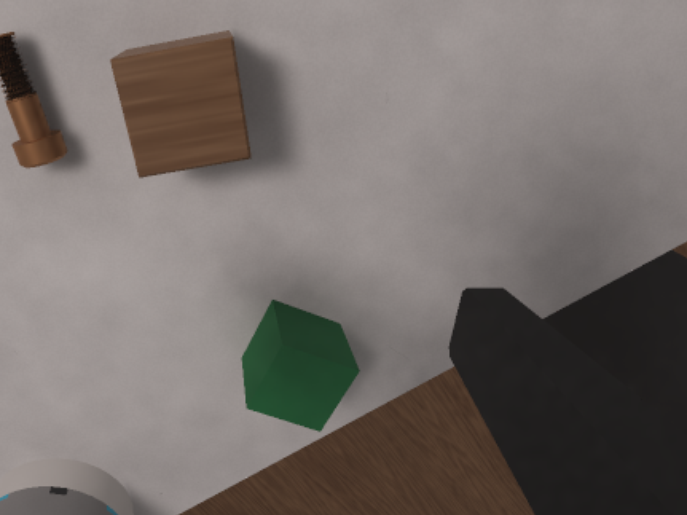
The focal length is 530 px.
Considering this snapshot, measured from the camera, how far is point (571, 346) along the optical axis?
0.255 ft

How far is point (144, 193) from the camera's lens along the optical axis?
0.564ft

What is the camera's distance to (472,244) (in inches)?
8.29

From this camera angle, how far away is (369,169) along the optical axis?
18.8 centimetres

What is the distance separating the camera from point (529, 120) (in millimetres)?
194

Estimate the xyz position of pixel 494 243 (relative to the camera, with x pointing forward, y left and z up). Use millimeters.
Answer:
(212, -52, 6)

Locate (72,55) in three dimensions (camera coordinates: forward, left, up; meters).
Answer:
(0.148, 0.083, 0.062)

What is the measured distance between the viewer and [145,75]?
5.02 inches

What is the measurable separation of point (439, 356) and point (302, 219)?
0.09 m

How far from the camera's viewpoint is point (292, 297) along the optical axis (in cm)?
20.4

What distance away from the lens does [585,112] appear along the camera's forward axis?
7.77 inches
